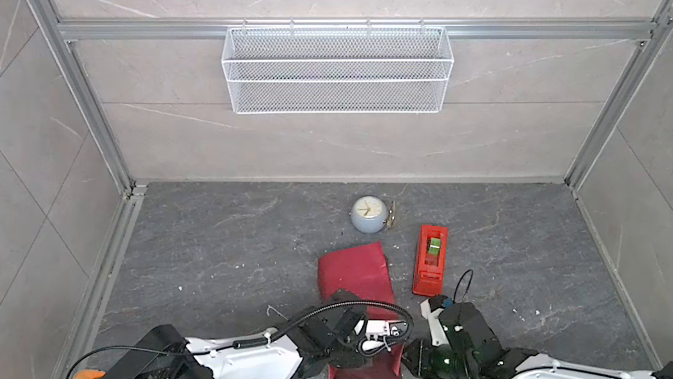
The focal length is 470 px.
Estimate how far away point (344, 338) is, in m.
0.72
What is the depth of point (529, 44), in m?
0.98
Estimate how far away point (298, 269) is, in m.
1.06
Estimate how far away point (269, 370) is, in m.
0.60
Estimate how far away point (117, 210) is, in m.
1.24
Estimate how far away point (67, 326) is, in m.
1.02
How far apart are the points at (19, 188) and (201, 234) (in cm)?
38.3
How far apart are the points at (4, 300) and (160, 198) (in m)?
0.45
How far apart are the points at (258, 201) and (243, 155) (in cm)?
12.5
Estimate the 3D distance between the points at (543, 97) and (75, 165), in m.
1.06
